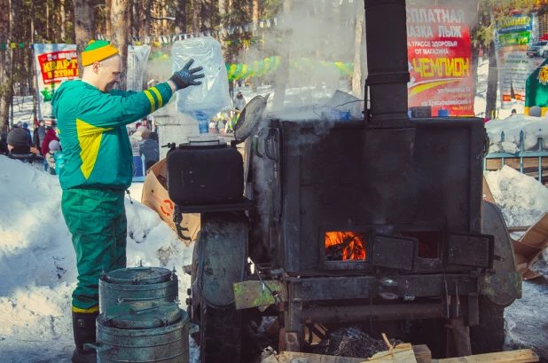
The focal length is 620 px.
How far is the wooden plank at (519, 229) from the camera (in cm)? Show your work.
Opposite edges: (507, 228), (530, 226)
Real size ≈ 28.5 cm
Size in pixels = √((530 − 507)² + (228 − 226)²) = 23 px
Distance = focal length × real size ÷ size in pixels = 620 × 28.5 ÷ 23 = 768.3 cm
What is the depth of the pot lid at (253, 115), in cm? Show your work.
Opposite edges: (268, 93), (237, 141)
Real size ≈ 41.7 cm
Size in pixels = √((268 − 237)² + (141 − 93)²) = 57 px
Distance = focal length × real size ÷ size in pixels = 620 × 41.7 ÷ 57 = 453.6 cm
